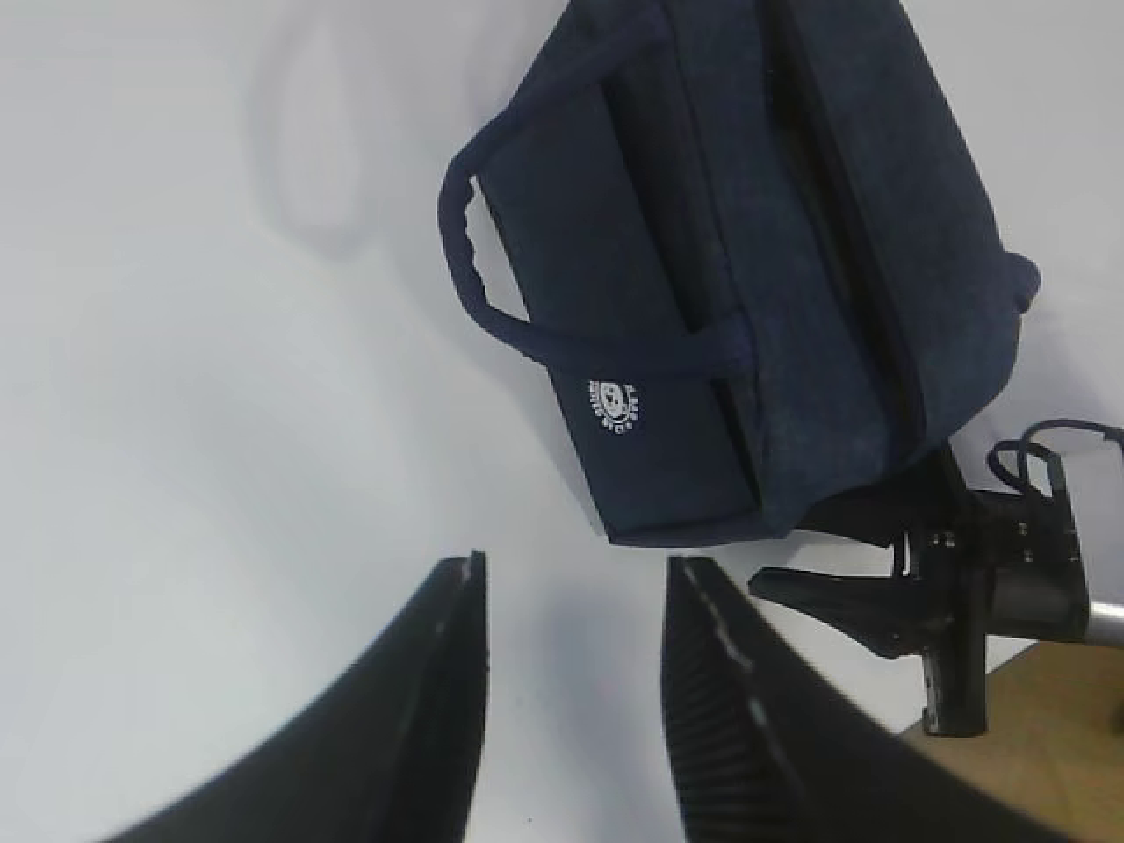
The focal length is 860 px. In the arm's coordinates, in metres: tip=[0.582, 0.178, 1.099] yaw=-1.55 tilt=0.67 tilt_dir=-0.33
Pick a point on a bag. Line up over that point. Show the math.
Bag: pixel (773, 262)
Spot straight below the gripper: (399, 625)
Offset right in the image ≈ 0.101 m
Offset up in the image ≈ 0.119 m
Image right, in the arm's axes = (cos(yaw), sin(yaw)) = (cos(-1.55), sin(-1.55)) = (0.021, -1.000)
Image up, in the arm's axes = (-sin(yaw), cos(yaw)) = (1.000, 0.021)
Move = offset right × image right + offset up × image up = 0.101 × (0.021, -1.000) + 0.119 × (1.000, 0.021) = (0.121, -0.099) m
Target = tip + move = (0.582, 0.178) + (0.121, -0.099) = (0.703, 0.079) m
Length of the move = √(0.121² + (-0.099)²) = 0.156 m
Lined up before moving (within 0.02 m)? 0.156 ≥ 0.02, so no
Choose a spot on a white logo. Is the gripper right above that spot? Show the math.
White logo: pixel (615, 403)
Spot straight below the gripper: (399, 625)
Offset right in the image ≈ 0.073 m
Offset up in the image ≈ 0.088 m
Image right, in the arm's axes = (cos(yaw), sin(yaw)) = (cos(-1.55), sin(-1.55)) = (0.021, -1.000)
Image up, in the arm's axes = (-sin(yaw), cos(yaw)) = (1.000, 0.021)
Move = offset right × image right + offset up × image up = 0.073 × (0.021, -1.000) + 0.088 × (1.000, 0.021) = (0.090, -0.071) m
Target = tip + move = (0.582, 0.178) + (0.090, -0.071) = (0.672, 0.107) m
Length of the move = √(0.090² + (-0.071)²) = 0.115 m
Lined up (within 0.02 m)? 0.115 ≥ 0.02, so no
